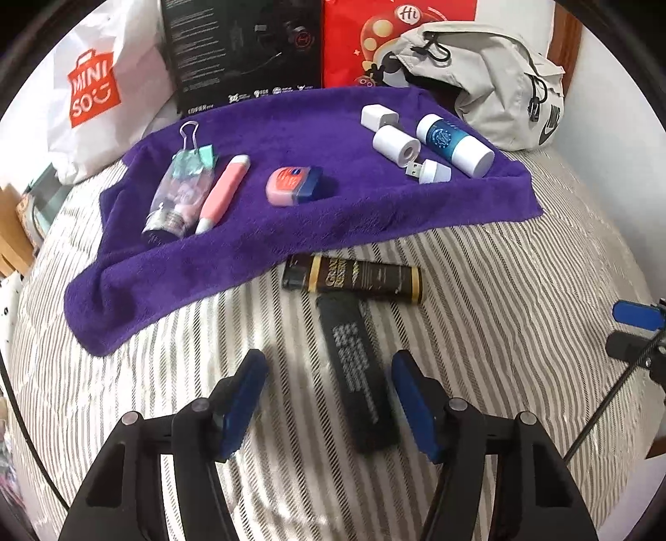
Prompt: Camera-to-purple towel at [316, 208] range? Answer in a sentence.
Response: From where the picture was taken, the purple towel at [316, 208] is about 12.5 centimeters away.

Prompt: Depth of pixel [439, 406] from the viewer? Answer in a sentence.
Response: Seen from the camera, pixel [439, 406] lies at a depth of 7.4 centimeters.

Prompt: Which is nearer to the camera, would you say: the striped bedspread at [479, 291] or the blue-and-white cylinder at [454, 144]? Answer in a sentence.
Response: Of the two, the striped bedspread at [479, 291] and the blue-and-white cylinder at [454, 144], the one nearest the camera is the striped bedspread.

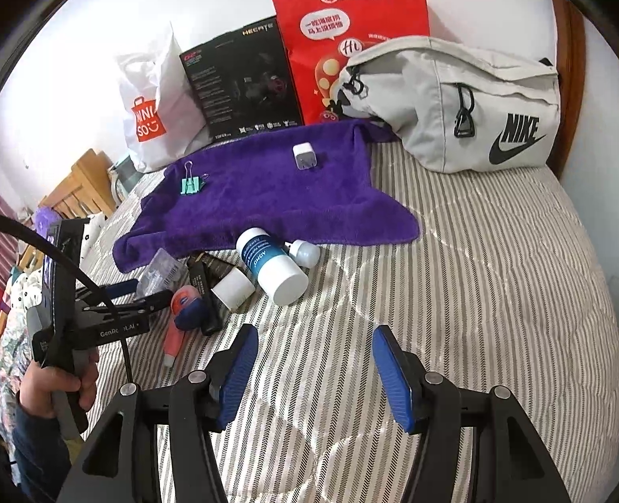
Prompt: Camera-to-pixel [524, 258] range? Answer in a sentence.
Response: From where the picture was taken, pixel [524, 258] is about 18.4 centimeters away.

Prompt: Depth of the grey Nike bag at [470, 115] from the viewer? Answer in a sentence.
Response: Seen from the camera, the grey Nike bag at [470, 115] lies at a depth of 20.2 centimeters.

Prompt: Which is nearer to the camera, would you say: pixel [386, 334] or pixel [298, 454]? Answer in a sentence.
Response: Of the two, pixel [386, 334] and pixel [298, 454], the one nearest the camera is pixel [386, 334].

